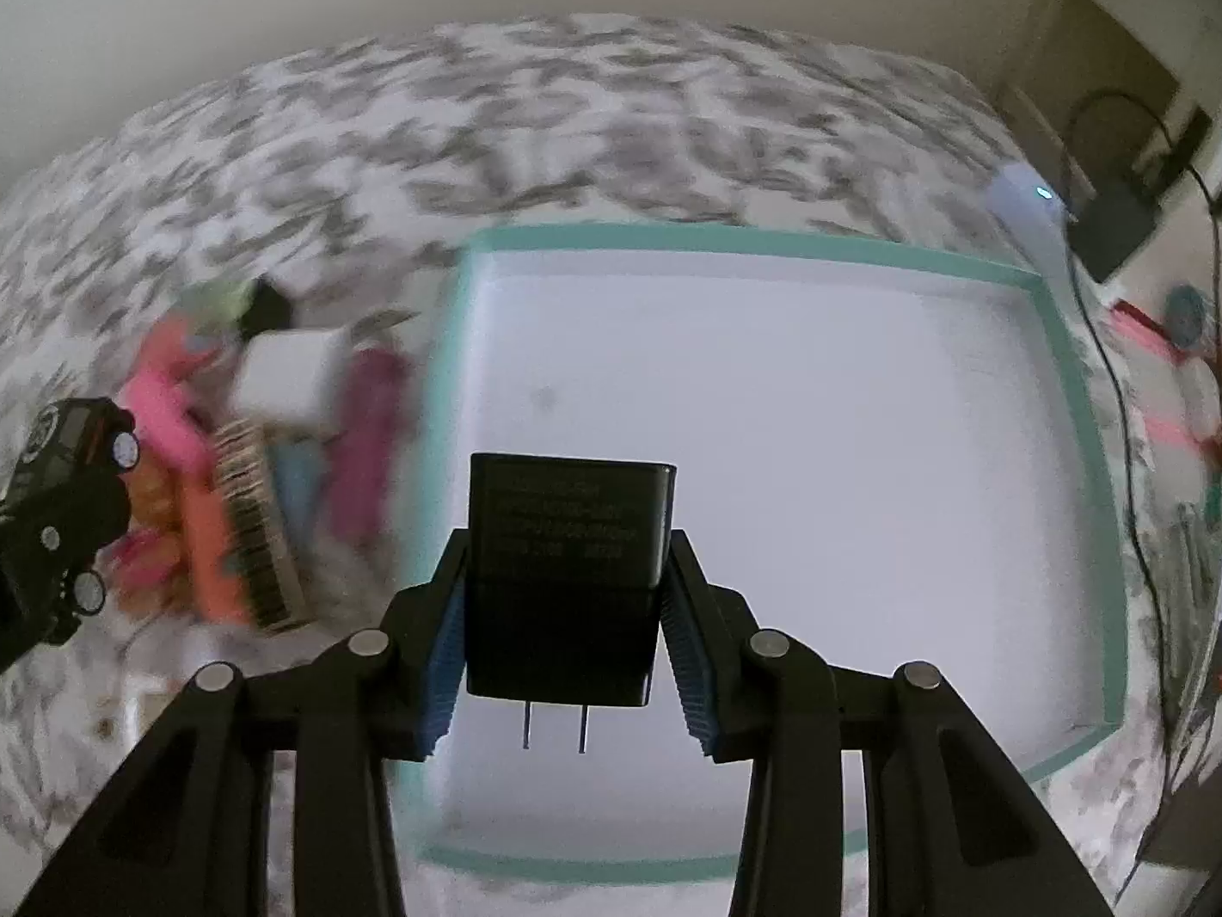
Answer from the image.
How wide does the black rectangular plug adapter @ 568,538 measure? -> Approximately 3.7 cm.
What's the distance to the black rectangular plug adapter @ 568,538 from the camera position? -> Close to 9.8 cm.
